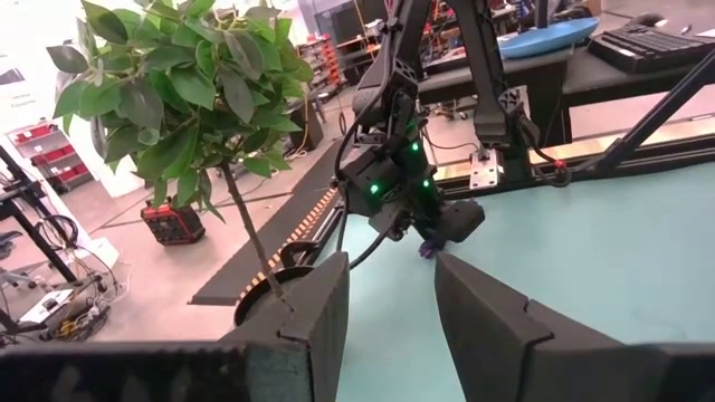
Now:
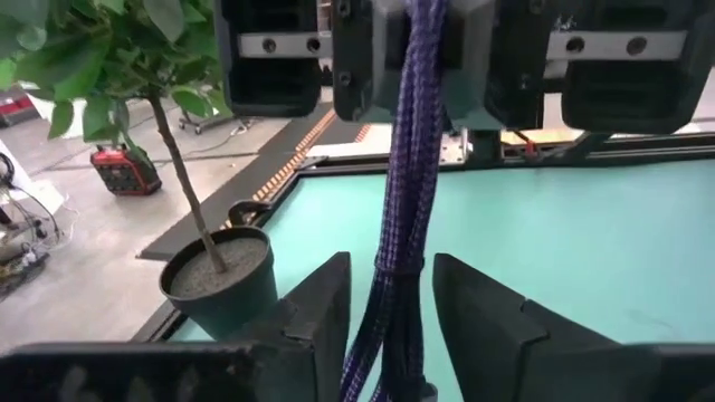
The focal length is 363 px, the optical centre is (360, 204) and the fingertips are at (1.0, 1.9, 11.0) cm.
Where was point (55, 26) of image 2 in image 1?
[163, 125]
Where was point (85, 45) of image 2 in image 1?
[183, 135]
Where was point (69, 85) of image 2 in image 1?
[173, 167]
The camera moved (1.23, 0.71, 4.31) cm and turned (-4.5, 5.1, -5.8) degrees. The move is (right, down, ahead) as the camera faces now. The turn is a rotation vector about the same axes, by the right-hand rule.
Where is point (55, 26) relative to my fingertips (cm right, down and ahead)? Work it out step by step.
Same point in image 1: (163, 125)
Lens distortion: small
Without the rotation = (163, 125) rotated by (4.5, -5.1, 5.8) degrees = (125, 66)
Parallax in x = 125 - 55 = 70 px
Pixels from centre = 125 - 360 = -235 px
Depth = (focal length * move right - pixels from centre * move ahead) / parallax = (363 * 1.23 - (-235) * 4.31) / 70 = (446.49 - (-1012.85)) / 70 = 1459.34 / 70 = 20.8 cm
Right of the camera: about -17.7 cm
Down from the camera: about -10.4 cm
Offset = (right, down, depth) - fingertips = (-17.7, -10.4, 20.8) - (1.0, 1.9, 11.0) = (-18.7, -12.3, 9.8) cm
Between the fingers? no
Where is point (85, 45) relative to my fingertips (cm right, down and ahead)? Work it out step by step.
Same point in image 1: (183, 135)
Lens distortion: small
Without the rotation = (183, 135) rotated by (4.5, -5.1, 5.8) degrees = (147, 80)
Parallax in x = 147 - 85 = 62 px
Pixels from centre = 147 - 360 = -213 px
Depth = (focal length * move right - pixels from centre * move ahead) / parallax = (363 * 1.23 - (-213) * 4.31) / 62 = (446.49 - (-918.03)) / 62 = 1364.52 / 62 = 22.0 cm
Right of the camera: about -16.9 cm
Down from the camera: about -9.8 cm
Offset = (right, down, depth) - fingertips = (-16.9, -9.8, 22.0) - (1.0, 1.9, 11.0) = (-17.9, -11.7, 11.0) cm
Between the fingers? no
